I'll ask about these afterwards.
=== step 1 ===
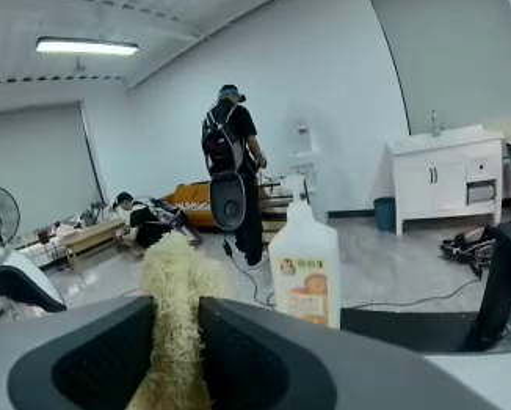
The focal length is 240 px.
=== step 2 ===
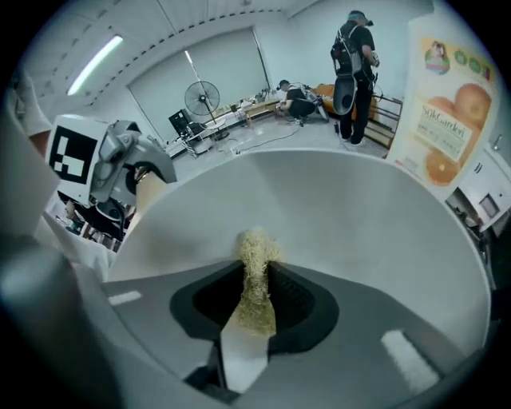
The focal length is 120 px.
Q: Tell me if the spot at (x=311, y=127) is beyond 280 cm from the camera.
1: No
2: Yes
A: 1
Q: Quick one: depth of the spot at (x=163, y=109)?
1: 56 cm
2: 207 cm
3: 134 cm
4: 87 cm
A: 2
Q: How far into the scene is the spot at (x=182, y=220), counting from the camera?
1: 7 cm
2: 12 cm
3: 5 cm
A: 2
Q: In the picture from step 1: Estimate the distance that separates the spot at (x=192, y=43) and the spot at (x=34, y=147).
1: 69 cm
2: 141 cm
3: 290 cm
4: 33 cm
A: 3
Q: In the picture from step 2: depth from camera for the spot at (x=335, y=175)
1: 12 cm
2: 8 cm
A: 2
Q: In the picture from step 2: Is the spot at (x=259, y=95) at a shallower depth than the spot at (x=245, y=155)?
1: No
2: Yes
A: 1
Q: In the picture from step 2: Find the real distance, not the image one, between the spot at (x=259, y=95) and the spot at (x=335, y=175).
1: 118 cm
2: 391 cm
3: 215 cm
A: 2
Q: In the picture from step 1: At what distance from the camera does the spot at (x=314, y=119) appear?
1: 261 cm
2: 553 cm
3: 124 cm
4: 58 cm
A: 1
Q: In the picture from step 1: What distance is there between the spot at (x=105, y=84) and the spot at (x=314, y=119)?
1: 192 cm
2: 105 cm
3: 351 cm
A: 3
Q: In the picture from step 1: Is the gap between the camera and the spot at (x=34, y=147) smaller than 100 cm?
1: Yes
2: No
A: 2
